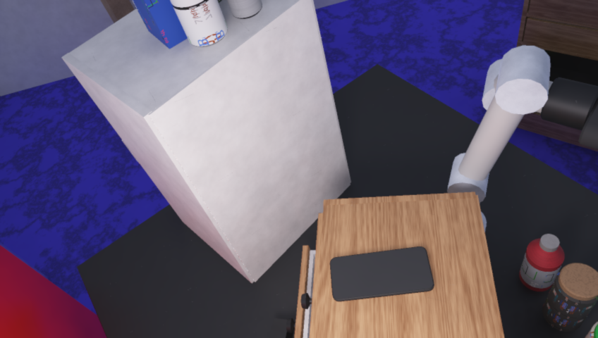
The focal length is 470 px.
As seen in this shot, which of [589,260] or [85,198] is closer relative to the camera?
[589,260]

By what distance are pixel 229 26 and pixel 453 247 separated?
51.1 centimetres

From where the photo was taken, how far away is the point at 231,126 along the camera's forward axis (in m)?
0.785

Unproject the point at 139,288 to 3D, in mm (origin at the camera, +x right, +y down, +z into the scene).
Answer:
(-383, 286, 1116)

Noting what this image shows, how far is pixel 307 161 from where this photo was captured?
39.10 inches

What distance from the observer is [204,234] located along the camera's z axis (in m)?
1.061

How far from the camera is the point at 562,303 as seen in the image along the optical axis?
31.13 inches

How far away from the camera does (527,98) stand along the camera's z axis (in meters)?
0.663

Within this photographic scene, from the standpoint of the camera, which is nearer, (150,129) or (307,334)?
(150,129)

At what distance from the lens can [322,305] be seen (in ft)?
2.401

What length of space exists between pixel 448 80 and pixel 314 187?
1847 millimetres

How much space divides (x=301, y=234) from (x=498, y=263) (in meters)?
0.436

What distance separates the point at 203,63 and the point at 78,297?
1935 mm

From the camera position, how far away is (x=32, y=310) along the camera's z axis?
3.220 ft

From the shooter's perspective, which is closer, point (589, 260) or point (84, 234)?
point (589, 260)

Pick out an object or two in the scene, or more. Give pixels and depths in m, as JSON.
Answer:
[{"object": "phone", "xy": [381, 274], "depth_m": 0.735}, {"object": "bottle", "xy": [541, 263], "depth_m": 0.843}]

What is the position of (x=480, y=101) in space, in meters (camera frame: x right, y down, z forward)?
(0.966, -0.358, 2.477)

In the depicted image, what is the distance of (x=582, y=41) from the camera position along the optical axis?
1872 millimetres
